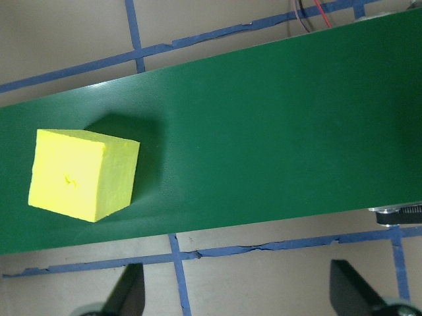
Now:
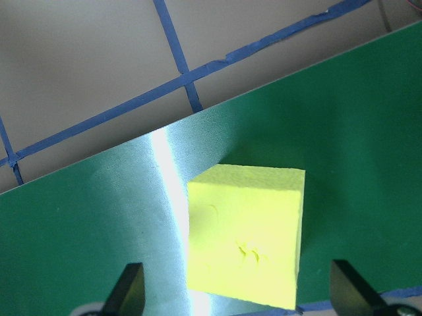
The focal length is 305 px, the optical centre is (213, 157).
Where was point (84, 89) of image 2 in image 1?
[49, 46]
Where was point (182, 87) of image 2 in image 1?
[134, 60]
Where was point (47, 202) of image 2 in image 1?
out of view
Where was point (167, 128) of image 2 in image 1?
[111, 82]
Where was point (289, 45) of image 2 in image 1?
[220, 43]
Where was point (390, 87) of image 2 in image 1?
[271, 77]
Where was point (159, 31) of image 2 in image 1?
[122, 11]
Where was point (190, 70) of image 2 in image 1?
[142, 47]
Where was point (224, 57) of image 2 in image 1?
[170, 42]
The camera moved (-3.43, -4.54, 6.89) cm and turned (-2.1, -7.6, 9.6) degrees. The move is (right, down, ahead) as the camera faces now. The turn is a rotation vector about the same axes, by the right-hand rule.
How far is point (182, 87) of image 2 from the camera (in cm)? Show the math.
In image 1: (134, 60)
Lens distortion: small
Without the rotation = (134, 60) rotated by (2.1, 7.6, -9.6) degrees = (160, 62)
Parallax in y = 62 - 87 = -25 px
Pixels from centre = 62 - 157 = -95 px
Depth = (focal length × move down - pixels from centre × move ahead) / parallax = (305 × (-4.54) - (-95) × 6.89) / (-25) = (-1384.7 - (-654.55)) / (-25) = -730.15 / (-25) = 29.2 cm
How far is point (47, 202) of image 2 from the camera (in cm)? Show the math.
In image 1: out of view, so can't triangulate
Estimated depth ≈ 26.6 cm
